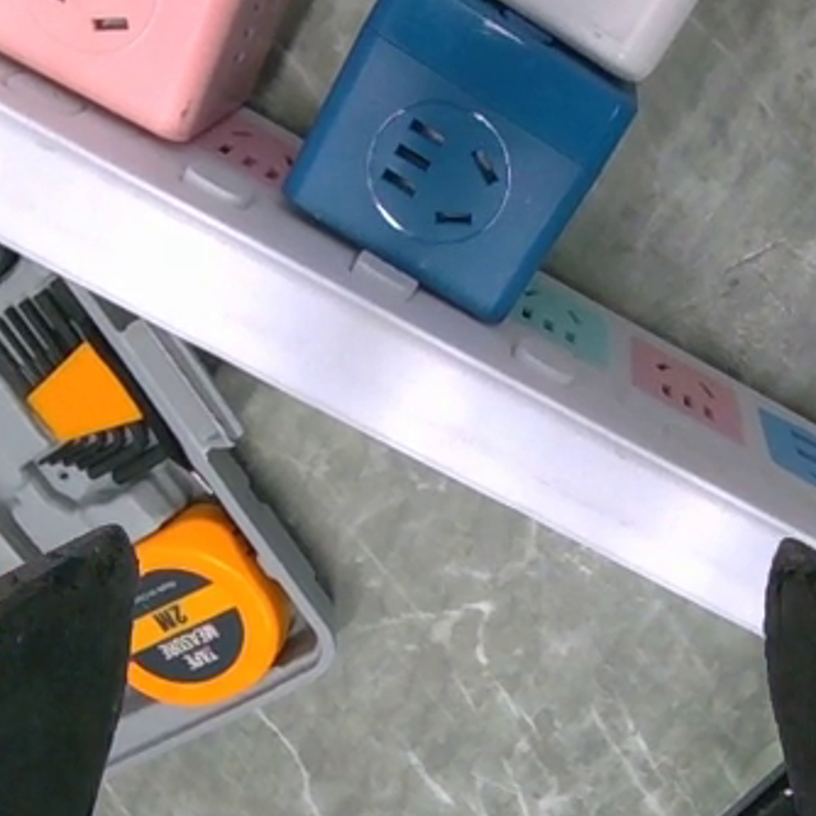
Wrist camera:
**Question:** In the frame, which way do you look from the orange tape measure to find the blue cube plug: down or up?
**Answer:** up

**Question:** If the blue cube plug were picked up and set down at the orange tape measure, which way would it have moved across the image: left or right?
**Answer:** left

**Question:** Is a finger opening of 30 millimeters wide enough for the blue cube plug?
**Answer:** no

